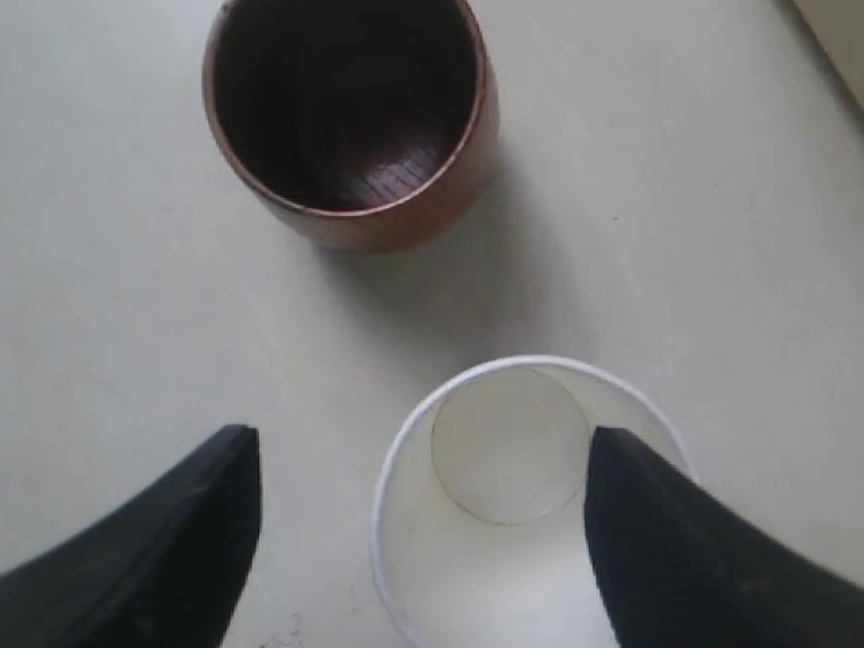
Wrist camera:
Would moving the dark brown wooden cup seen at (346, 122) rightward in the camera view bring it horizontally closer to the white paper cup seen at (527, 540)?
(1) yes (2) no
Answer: (1) yes
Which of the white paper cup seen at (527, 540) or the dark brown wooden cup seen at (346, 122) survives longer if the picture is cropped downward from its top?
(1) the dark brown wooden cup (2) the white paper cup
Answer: (2) the white paper cup
